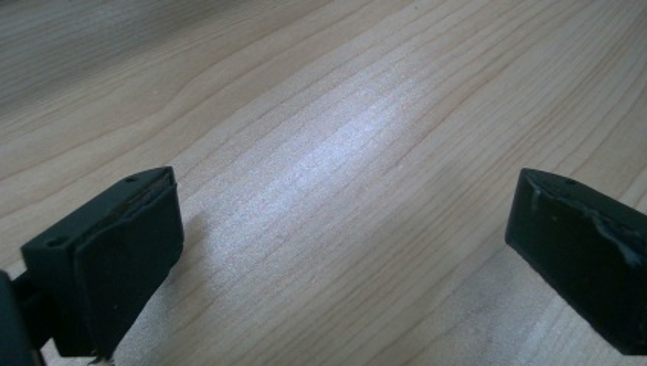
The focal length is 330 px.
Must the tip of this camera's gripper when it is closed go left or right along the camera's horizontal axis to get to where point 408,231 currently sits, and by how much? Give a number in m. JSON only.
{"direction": "right", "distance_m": 0.019}

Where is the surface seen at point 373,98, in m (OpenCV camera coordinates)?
(0.020, -0.034, 0.134)

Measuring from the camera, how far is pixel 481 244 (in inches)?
4.55

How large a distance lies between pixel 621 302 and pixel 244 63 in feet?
0.438

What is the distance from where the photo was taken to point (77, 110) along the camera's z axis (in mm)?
117

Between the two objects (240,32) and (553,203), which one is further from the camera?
(240,32)

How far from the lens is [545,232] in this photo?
7.7cm

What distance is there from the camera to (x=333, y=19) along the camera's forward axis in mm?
149

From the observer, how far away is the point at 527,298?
11.0 cm

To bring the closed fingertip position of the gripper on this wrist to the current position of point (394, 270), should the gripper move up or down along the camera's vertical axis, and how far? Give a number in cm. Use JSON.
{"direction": "down", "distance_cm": 2.7}

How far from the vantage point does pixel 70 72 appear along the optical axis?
123mm

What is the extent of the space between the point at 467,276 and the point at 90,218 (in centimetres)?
10.8

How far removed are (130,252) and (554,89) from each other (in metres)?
0.174

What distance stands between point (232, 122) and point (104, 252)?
0.232ft

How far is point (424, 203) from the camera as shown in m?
0.119

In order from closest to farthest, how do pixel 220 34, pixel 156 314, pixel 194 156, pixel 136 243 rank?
pixel 136 243 < pixel 156 314 < pixel 194 156 < pixel 220 34

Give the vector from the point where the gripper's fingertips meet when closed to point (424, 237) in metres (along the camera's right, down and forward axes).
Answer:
(0.025, 0.017, 0.003)

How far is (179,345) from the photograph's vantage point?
0.094m

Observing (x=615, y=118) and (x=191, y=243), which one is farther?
(x=615, y=118)

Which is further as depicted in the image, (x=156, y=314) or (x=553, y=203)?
(x=156, y=314)

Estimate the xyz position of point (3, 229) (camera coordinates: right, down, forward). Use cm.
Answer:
(-9.7, 1.4, 10.0)

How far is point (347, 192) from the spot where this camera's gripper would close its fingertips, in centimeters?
0.6

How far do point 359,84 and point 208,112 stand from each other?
0.199 feet

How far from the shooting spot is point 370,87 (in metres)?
0.136

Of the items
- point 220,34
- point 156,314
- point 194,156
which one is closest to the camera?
point 156,314

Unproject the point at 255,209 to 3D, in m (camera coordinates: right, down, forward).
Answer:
(-0.023, 0.009, 0.111)

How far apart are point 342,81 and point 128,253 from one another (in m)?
0.100
